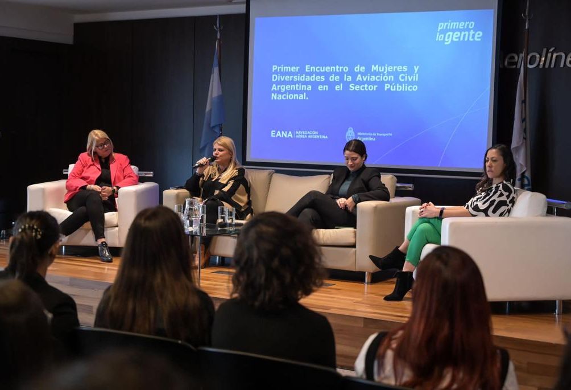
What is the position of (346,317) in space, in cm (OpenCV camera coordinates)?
(35, 71, 419)

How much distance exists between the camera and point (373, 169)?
5727mm

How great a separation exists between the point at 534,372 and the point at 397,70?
3593 mm

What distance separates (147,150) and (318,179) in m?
3.10

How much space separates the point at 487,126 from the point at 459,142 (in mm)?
282

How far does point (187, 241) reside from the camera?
7.01 ft

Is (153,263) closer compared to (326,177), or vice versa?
(153,263)

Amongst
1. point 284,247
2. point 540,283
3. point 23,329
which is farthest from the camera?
point 540,283

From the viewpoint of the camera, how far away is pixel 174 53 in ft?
27.0

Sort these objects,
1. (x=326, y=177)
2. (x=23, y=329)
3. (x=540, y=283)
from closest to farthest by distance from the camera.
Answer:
(x=23, y=329) < (x=540, y=283) < (x=326, y=177)

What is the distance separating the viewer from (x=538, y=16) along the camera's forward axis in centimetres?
622

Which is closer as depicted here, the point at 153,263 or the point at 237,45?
the point at 153,263

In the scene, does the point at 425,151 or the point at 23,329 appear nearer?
the point at 23,329

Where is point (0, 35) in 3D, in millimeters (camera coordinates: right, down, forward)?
(-3120, -1748, 7863)

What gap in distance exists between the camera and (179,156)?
829 cm

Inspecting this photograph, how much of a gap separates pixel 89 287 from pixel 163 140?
142 inches

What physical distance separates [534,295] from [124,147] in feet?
18.1

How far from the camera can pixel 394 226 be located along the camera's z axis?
5.52 m

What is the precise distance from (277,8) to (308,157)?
1487 mm

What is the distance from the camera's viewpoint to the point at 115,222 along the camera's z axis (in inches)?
241

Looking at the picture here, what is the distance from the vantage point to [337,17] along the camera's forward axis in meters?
6.79

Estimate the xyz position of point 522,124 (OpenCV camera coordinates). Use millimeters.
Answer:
(2023, -601, 6125)

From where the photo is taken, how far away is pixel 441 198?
673cm
